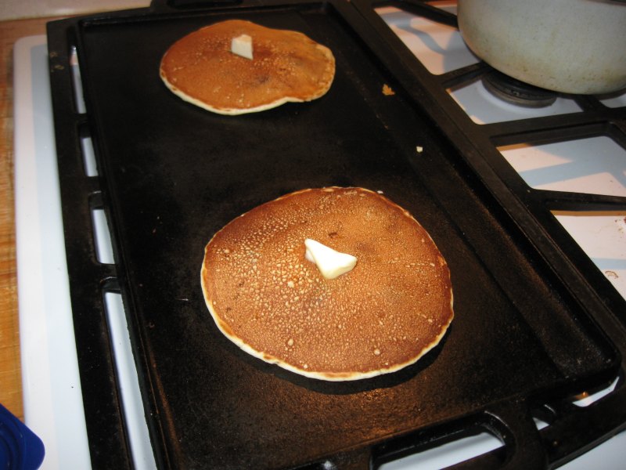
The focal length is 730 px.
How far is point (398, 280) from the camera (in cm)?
45.6
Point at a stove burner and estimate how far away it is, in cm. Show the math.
Location: (517, 91)
Endpoints: (483, 80), (553, 102)
Apparent span = √((553 − 483)² + (102 − 80)²) = 73 px
True span ≈ 6.1 cm
Distance from the camera = focal length × true span / apparent span = 730 × 6.1 / 73 = 61.0 cm
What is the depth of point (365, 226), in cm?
47.9
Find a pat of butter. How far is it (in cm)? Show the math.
Location: (329, 259)
Endpoints: (304, 245), (350, 270)
Apparent span = √((350 − 304)² + (270 − 245)²) = 52 px
True span ≈ 3.2 cm
Distance from the camera = focal length × true span / apparent span = 730 × 3.2 / 52 = 44.9 cm
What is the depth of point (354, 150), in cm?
54.1
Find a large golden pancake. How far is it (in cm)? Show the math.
Location: (318, 305)
Endpoints: (203, 269), (450, 300)
Apparent span = √((450 − 203)² + (300 − 269)²) = 249 px
True span ≈ 15.2 cm
Distance from the camera = focal length × true span / apparent span = 730 × 15.2 / 249 = 44.6 cm
